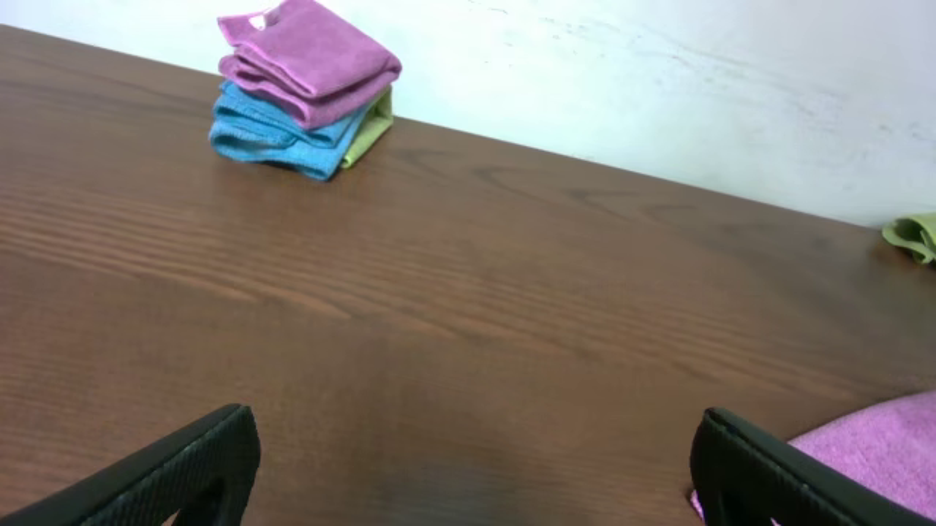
side offset the cloth at pixel column 303, row 63	left 5.8 inches
axial distance tip to the cloth at pixel column 303, row 63	14.7 inches
